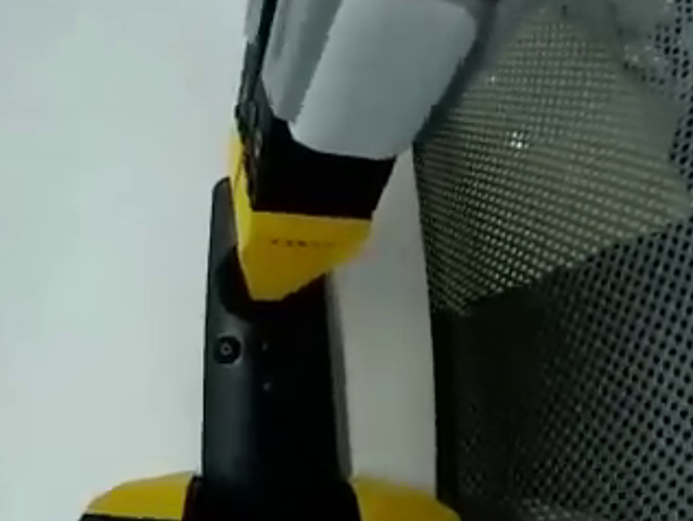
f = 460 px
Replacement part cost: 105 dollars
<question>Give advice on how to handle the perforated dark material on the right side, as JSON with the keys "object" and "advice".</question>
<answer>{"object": "perforated dark material", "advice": "Avoid snagging anything in its holes and don't push hard against it."}</answer>
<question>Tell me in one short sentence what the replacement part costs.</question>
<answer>The replacement part costs 105 dollars.</answer>
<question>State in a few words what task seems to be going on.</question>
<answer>Handling a tool or device, exact task unclear</answer>
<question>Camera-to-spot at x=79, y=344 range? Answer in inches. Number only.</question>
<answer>5.5</answer>
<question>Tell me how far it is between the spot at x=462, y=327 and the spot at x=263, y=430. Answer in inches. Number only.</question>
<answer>3.2</answer>
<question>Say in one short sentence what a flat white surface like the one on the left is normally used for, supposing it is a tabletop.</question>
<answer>A tabletop is normally used for resting or working on things.</answer>
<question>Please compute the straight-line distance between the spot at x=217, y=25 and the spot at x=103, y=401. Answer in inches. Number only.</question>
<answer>8.7</answer>
